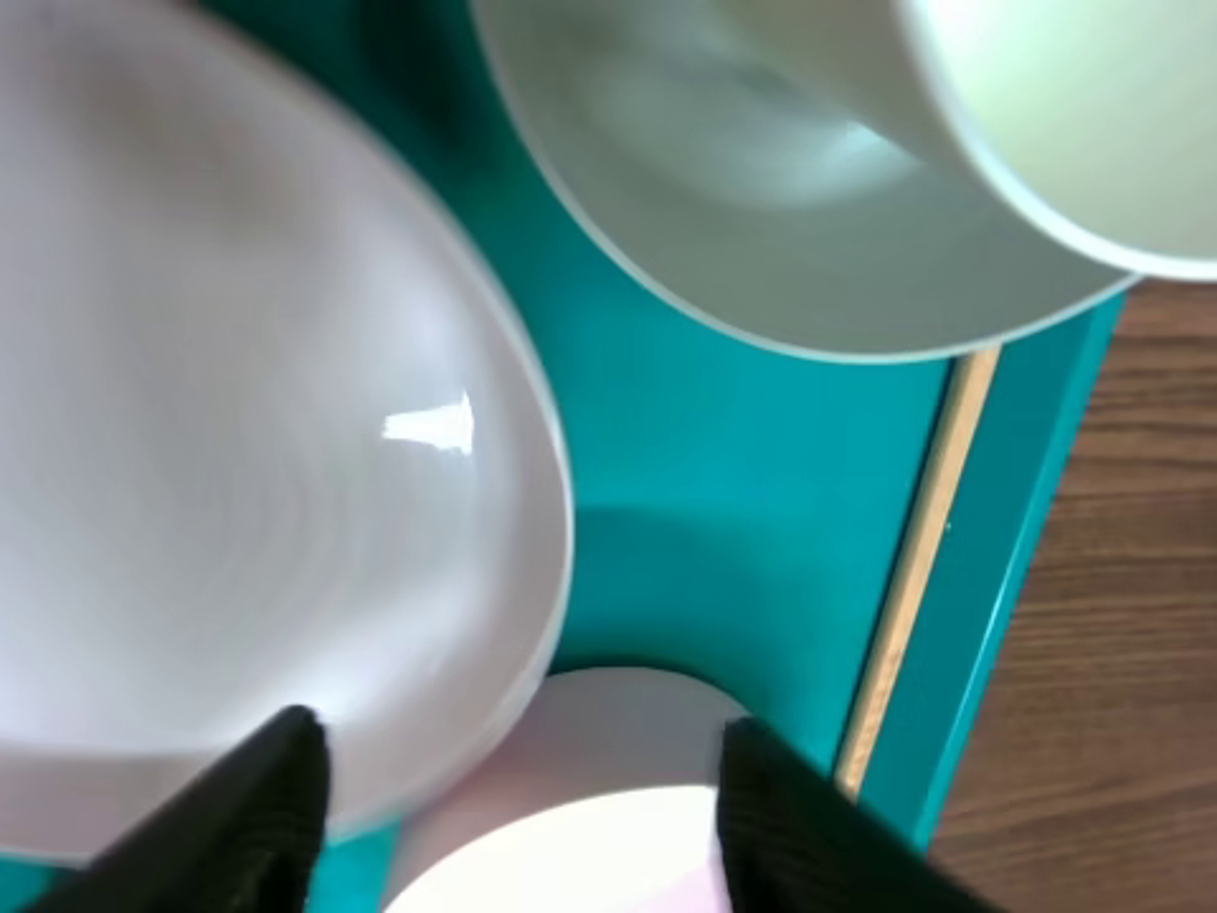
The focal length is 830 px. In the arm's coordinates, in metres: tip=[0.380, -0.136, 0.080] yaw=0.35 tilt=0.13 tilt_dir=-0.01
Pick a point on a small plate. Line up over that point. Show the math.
Small plate: at (784, 226)
Where the gripper would land: (478, 468)
Offset right in the picture ≈ 0.052 m
Offset up in the picture ≈ 0.044 m
Picture right, in the arm's axes = (cos(yaw), sin(yaw)) = (cos(0.35), sin(0.35)) = (0.939, 0.343)
Picture up, in the arm's axes = (-sin(yaw), cos(yaw)) = (-0.343, 0.939)
Move = offset right × picture right + offset up × picture up = 0.052 × (0.939, 0.343) + 0.044 × (-0.343, 0.939) = (0.034, 0.059) m
New position = tip + move = (0.380, -0.136) + (0.034, 0.059) = (0.414, -0.077) m
Distance to move = √(0.034² + 0.059²) = 0.068 m
Lined up already (within 0.02 m)? 0.068 ≥ 0.02, so no
